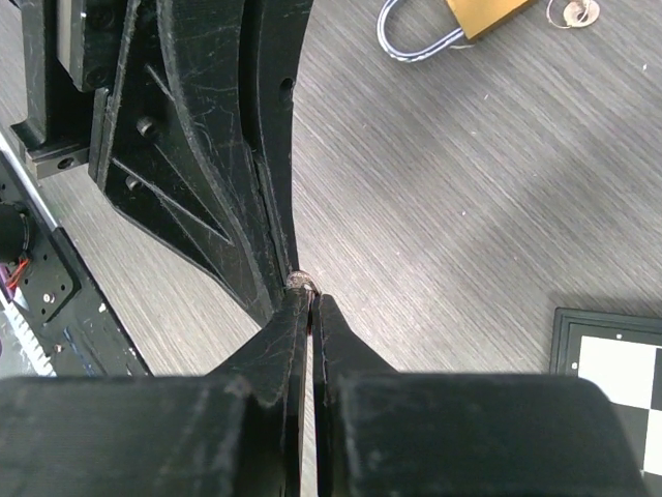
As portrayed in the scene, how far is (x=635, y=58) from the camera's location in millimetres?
269

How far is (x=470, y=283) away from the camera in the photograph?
0.31 m

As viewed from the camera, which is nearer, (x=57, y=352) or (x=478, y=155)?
(x=478, y=155)

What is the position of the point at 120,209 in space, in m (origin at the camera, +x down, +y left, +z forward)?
(-0.014, 0.075, 0.157)

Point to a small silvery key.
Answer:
[301, 281]

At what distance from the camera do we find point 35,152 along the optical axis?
0.455 feet

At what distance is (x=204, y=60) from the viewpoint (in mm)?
108

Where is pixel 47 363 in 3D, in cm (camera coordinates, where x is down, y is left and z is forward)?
(12.2, 30.0, 46.1)

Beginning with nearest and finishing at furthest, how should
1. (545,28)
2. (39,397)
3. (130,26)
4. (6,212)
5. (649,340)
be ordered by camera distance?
(39,397), (130,26), (649,340), (545,28), (6,212)

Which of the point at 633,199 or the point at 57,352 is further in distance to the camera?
the point at 57,352

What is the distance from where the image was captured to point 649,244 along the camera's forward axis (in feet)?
0.88

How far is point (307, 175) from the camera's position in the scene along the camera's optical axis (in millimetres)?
350

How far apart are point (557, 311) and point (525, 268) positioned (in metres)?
0.04

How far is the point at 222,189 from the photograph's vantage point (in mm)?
130

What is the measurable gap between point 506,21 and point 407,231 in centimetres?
15.2

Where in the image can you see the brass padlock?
(484,13)

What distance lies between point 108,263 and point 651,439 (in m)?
0.45

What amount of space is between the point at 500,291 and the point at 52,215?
17.37 inches

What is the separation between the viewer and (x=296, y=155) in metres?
0.35
